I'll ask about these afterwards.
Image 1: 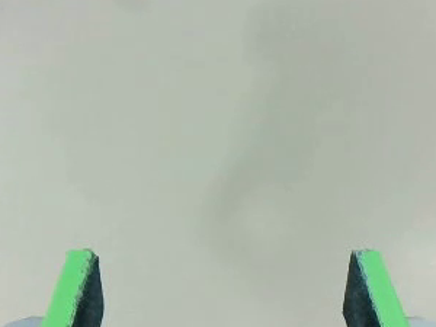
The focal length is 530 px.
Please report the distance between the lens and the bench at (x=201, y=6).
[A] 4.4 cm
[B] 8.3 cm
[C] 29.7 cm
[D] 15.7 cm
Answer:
C
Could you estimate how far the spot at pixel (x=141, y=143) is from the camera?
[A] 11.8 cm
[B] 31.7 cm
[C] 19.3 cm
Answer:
B
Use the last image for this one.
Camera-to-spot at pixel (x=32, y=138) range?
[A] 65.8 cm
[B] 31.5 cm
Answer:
B
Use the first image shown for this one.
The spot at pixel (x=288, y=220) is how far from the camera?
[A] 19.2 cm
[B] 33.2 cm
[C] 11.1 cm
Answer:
B
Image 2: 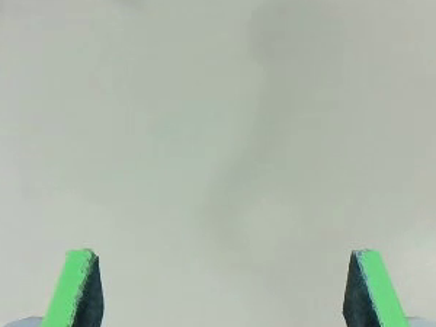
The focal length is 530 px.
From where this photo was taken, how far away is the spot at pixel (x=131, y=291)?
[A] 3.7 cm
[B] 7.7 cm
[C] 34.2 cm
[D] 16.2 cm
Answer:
C
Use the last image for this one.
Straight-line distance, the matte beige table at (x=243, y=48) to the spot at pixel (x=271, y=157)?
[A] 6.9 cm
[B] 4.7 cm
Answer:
A
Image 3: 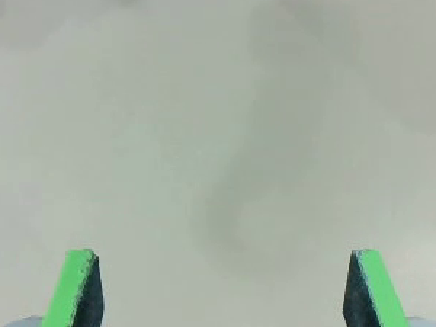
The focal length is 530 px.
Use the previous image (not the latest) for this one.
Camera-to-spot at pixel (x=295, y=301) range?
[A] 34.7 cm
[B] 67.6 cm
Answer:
A
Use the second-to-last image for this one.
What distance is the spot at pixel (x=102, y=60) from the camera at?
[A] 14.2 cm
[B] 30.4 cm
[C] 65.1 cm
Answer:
B
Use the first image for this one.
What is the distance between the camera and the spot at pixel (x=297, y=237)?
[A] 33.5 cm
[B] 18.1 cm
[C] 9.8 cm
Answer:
A
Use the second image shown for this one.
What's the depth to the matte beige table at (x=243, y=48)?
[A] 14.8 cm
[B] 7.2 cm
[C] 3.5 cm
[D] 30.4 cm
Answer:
D
